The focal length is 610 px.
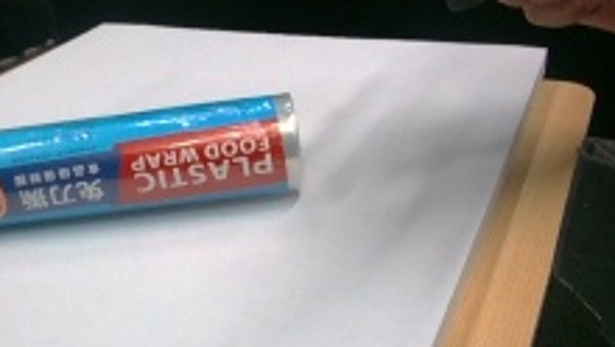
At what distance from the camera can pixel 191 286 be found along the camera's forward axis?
315 mm

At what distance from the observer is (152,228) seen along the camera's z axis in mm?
360

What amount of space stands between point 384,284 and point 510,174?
0.132 meters

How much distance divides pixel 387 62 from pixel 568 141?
18.2 centimetres

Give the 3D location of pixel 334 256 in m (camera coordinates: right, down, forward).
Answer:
(0.013, 0.044, 0.332)

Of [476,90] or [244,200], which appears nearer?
[244,200]

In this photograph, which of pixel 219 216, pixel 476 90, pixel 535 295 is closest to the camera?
pixel 535 295

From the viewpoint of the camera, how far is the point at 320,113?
0.480 m

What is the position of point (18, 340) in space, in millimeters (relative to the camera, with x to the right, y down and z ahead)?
(-142, 82, 285)

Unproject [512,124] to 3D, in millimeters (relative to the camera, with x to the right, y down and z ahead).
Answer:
(140, -35, 444)

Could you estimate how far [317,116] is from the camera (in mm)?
477

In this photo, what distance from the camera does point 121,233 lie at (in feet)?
1.167

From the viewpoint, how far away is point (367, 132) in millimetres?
448

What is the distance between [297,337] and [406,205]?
0.390 ft

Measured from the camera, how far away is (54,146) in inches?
13.45

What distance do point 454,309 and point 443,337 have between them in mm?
20

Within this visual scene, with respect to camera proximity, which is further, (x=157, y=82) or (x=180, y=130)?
(x=157, y=82)

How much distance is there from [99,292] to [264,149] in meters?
0.121

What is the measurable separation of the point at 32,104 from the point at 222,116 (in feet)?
0.898

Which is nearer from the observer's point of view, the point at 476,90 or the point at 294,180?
the point at 294,180

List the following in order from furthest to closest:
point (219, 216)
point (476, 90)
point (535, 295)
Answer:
point (476, 90), point (219, 216), point (535, 295)

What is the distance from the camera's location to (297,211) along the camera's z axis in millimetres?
369

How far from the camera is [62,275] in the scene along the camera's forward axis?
32.6 centimetres
